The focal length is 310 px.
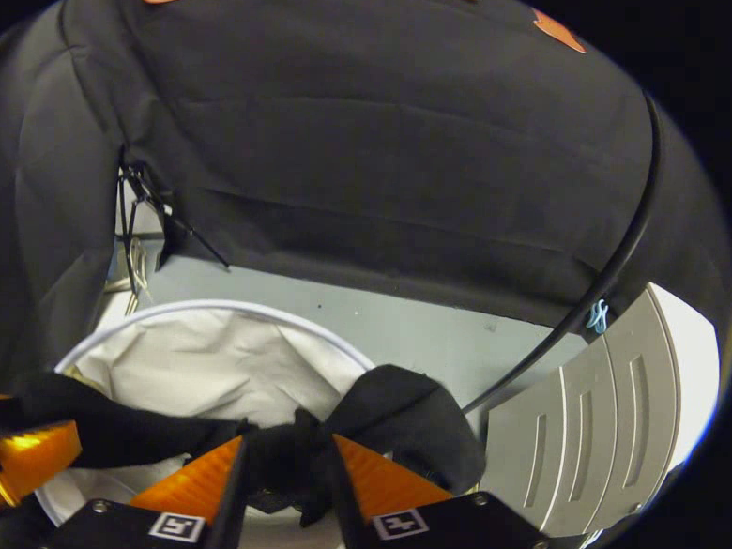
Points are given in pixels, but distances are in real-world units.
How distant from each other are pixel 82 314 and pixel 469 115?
4.427 ft

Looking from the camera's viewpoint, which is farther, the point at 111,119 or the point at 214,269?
the point at 214,269

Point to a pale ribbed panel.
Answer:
[581,441]

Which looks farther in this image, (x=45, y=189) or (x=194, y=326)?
(x=45, y=189)

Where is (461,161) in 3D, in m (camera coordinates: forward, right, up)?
(0.699, 0.263, 0.327)

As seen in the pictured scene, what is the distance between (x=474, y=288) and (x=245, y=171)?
2.886 feet

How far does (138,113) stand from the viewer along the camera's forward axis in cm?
56.9

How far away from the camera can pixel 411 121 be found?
0.630 metres

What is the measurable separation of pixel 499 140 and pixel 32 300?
1.435 m

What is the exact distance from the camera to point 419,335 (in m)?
0.941

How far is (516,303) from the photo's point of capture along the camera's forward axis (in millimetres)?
1061

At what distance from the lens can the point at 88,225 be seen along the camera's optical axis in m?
0.629

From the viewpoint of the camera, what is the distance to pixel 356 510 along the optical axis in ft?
0.226

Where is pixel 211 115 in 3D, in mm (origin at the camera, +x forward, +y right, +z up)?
(631, -372, 513)

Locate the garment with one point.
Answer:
(392, 412)

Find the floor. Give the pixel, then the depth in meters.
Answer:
(392,333), 0.928 meters

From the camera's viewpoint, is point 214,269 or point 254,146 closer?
point 254,146

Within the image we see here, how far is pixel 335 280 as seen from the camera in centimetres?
103.2

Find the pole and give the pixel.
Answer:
[617,252]

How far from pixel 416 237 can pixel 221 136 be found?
26.27 inches

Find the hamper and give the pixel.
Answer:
(204, 356)

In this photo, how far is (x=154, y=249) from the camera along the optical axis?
1.001 meters
